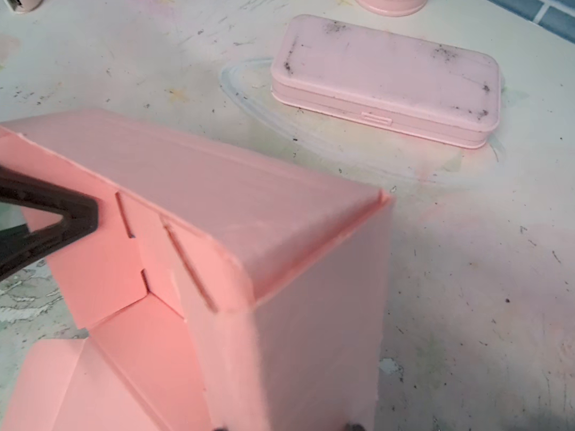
Give the 3D distance separating point (414, 306) and point (557, 197).
Answer: Roughly 16.9 cm
Give the 3D distance separating point (116, 392) and point (570, 290).
Answer: Roughly 32.2 cm
Give the 3D distance separating point (57, 6) and point (142, 46).
Answer: Roughly 11.5 cm
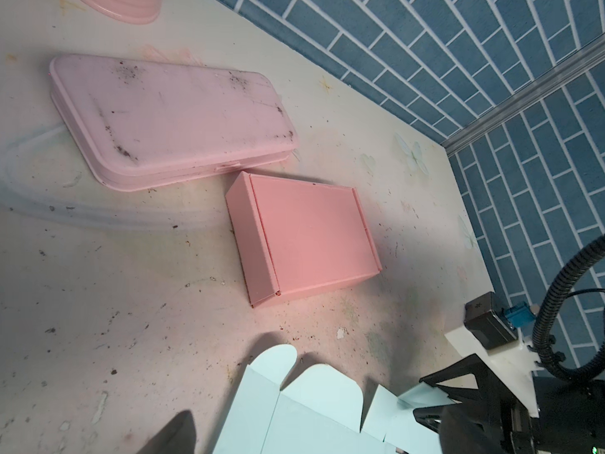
Give the 3D distance separating point (446, 143) and point (65, 249).
Answer: Roughly 88.8 cm
Give the 3D distance separating point (60, 279) and point (171, 275).
Answer: Roughly 6.4 cm
Give the 3D distance separating point (200, 100) and point (149, 314).
Answer: Roughly 17.6 cm
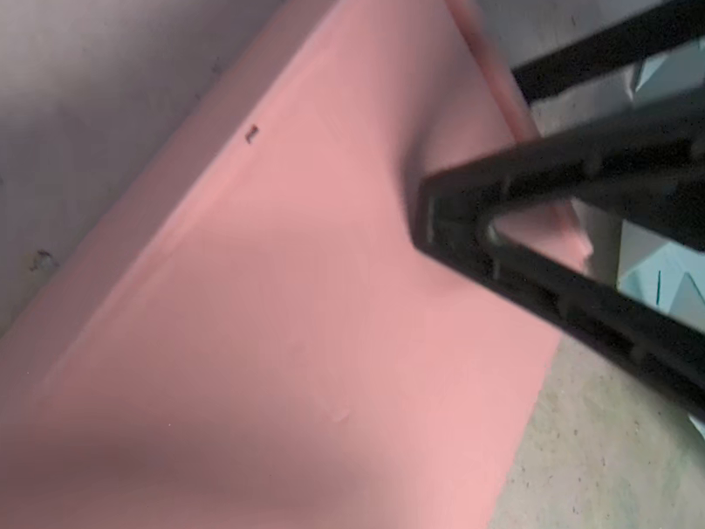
Give the 3D distance separating point (400, 5) and point (225, 291).
Answer: Roughly 7.3 cm
Give the 3D distance separating point (537, 180) and point (195, 331).
Answer: Roughly 6.8 cm
Give the 3D distance separating point (439, 152) and point (199, 267).
Answer: Roughly 6.9 cm
